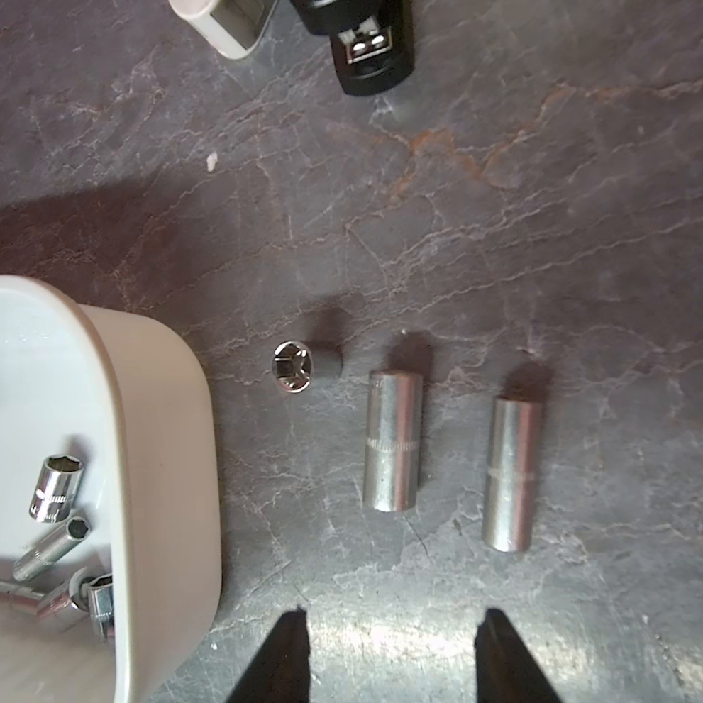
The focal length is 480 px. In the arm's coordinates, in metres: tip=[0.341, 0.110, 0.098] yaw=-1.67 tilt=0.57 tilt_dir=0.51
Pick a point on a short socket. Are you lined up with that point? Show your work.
Short socket: at (59, 476)
Spot straight below the gripper: (469, 517)
Offset right in the image ≈ -0.192 m
Offset up in the image ≈ 0.002 m
Image right, in the arm's axes = (cos(yaw), sin(yaw)) = (cos(-1.67), sin(-1.67)) = (-0.099, -0.995)
Image up, in the arm's axes = (-sin(yaw), cos(yaw)) = (0.995, -0.099)
Move = offset right · image right + offset up · image up = -0.192 · (-0.099, -0.995) + 0.002 · (0.995, -0.099) = (0.021, 0.191) m
New position = tip + move = (0.341, 0.110) + (0.021, 0.191) = (0.362, 0.301) m
Length of the move = √(0.021² + 0.191²) = 0.192 m
Lined up (within 0.02 m)? 0.192 ≥ 0.02, so no
